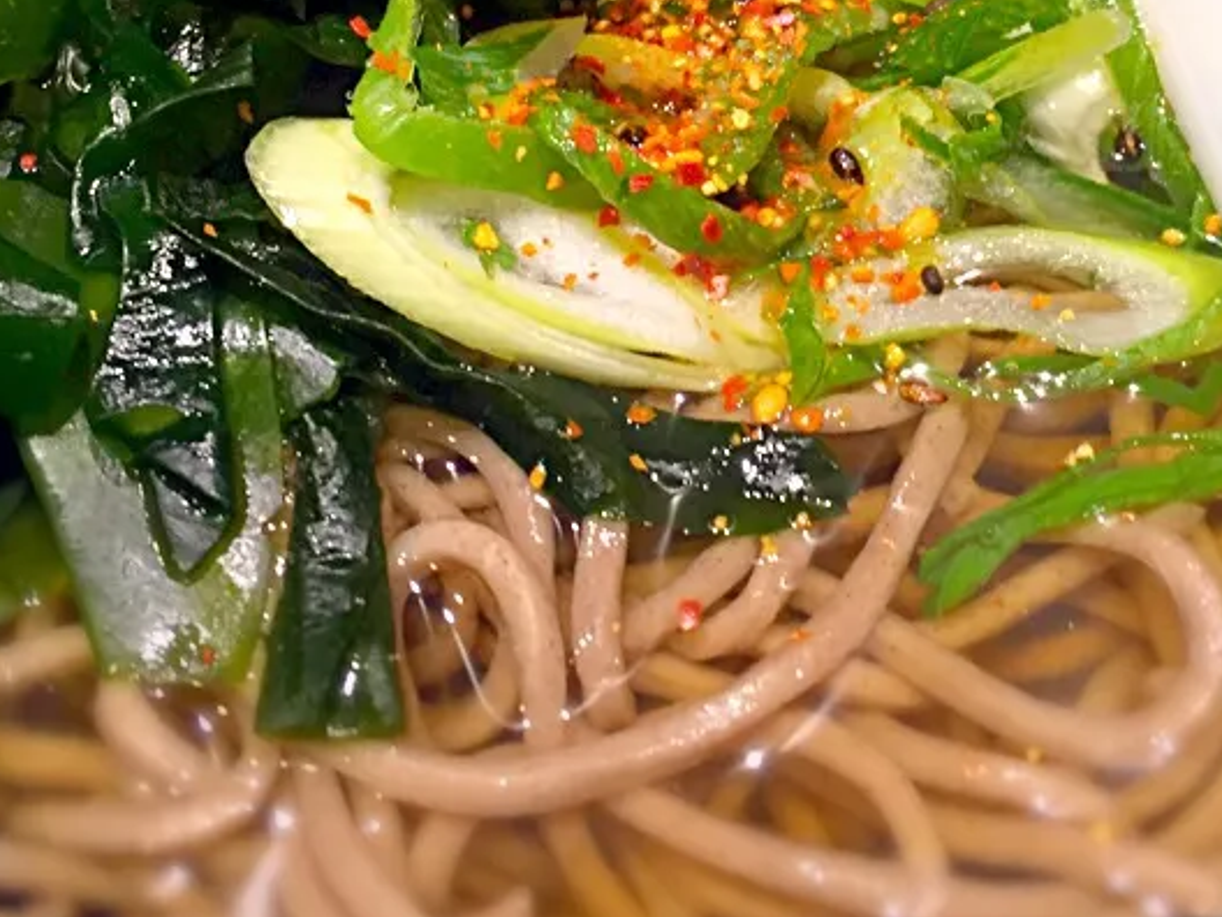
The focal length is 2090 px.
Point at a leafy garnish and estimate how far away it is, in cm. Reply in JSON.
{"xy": [1169, 485], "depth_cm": 13.6}
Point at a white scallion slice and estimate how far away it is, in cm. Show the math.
Pixel: (505, 269)
Opposite edges: (246, 163), (774, 367)
Size in the image = sqrt((774 - 246)**2 + (367 - 163)**2) = 566 px
True size ~ 3.8 cm
Depth = focal length * true size / size in the image = 2090 * 3.8 / 566 = 14.0 cm
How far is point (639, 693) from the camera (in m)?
0.137
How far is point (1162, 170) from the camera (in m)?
0.145
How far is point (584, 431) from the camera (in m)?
0.139
